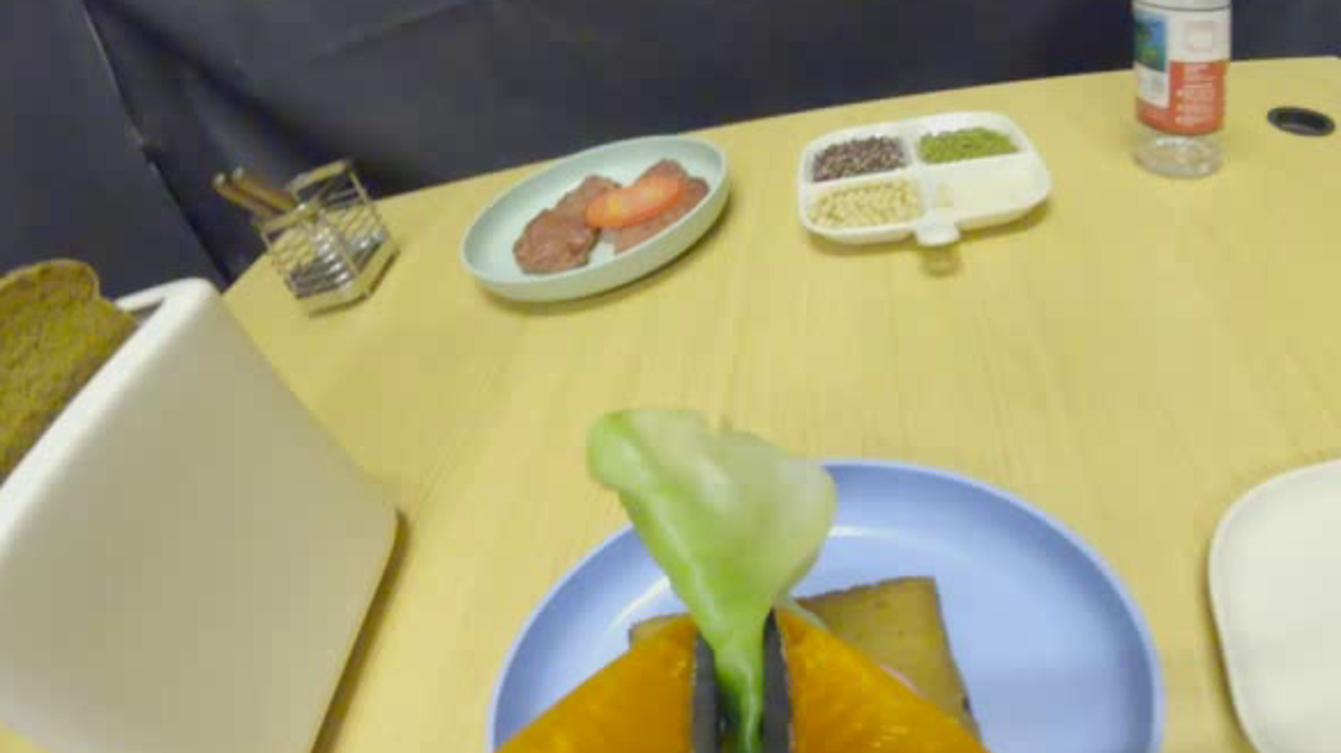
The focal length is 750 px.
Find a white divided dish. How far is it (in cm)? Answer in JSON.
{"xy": [971, 192], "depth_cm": 44.2}
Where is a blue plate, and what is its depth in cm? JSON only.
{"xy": [1042, 618], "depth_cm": 20.2}
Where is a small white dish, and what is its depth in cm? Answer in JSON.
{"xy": [623, 157], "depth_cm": 59.5}
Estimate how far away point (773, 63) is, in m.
0.736
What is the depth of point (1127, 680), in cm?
16.7
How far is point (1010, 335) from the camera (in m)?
0.349
